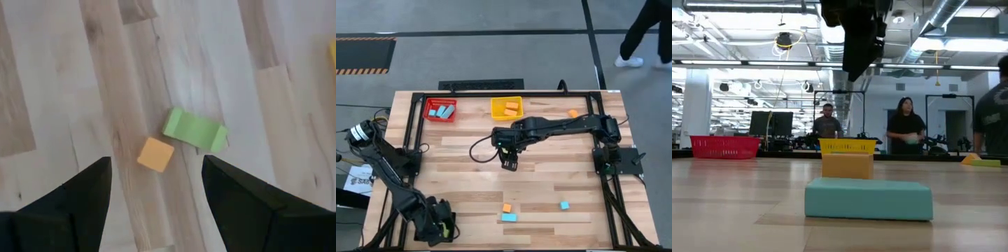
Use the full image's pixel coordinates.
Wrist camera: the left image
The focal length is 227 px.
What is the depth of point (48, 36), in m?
0.26
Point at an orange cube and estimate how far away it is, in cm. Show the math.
Position in the image: (155, 154)
Edges: (142, 148), (169, 160)
Span in the image = √((169 - 142)² + (160 - 148)²) = 30 px
Physical span ≈ 3.0 cm
Depth = focal length · physical span / span in the image = 227 · 3.0 / 30 = 22.7 cm
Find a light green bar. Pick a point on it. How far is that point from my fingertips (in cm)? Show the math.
Where the fingertips would meet: pixel (158, 165), depth ≈ 10.9 cm
Light green bar: pixel (194, 131), depth ≈ 24.7 cm
Ahead = object depth - fingertip depth = 24.7 - 10.9 = 13.8 cm
Right of the fingertips ≈ 5.2 cm
Down from the fingertips ≈ -1.4 cm
Straight-line distance = √(ahead² + right² + down²) = √(13.8² + 5.2² + (-1.4)²) = 14.8 cm
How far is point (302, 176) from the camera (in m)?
0.26
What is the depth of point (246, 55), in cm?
25.6
